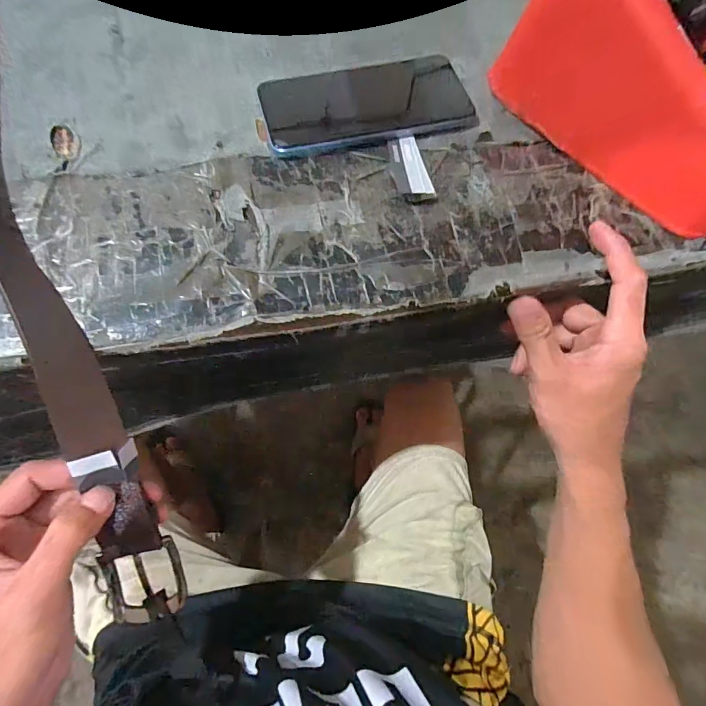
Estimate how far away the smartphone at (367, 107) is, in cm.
32.0
